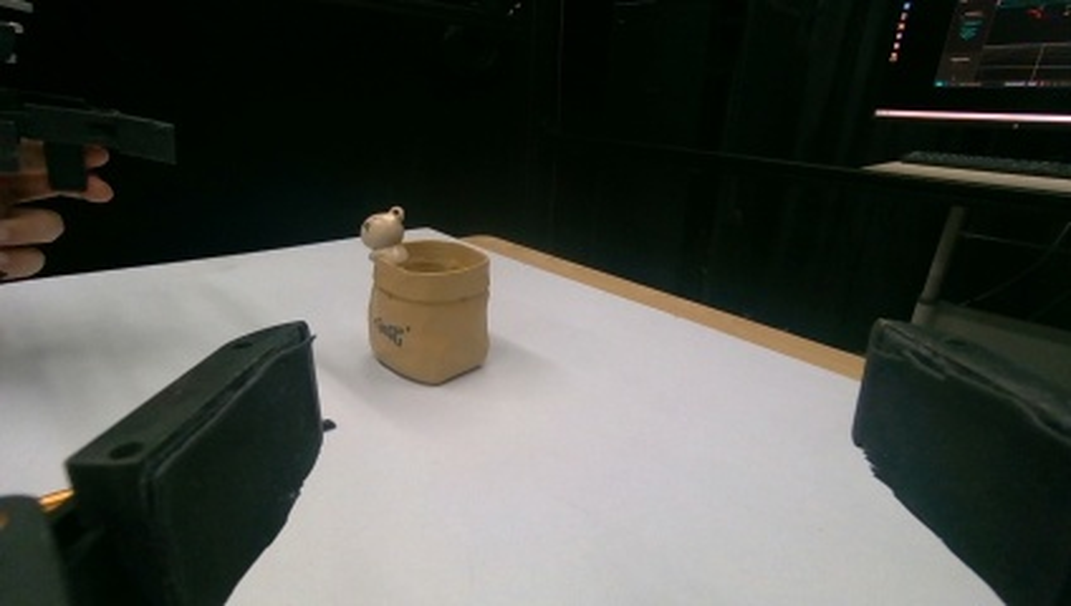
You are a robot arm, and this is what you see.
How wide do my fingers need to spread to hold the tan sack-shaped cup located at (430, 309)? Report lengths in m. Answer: My estimate is 0.077 meters.
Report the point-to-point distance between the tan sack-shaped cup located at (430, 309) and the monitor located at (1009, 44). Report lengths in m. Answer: Just about 1.555 meters.
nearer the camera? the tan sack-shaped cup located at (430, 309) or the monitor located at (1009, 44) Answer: It looks like the tan sack-shaped cup is nearer.
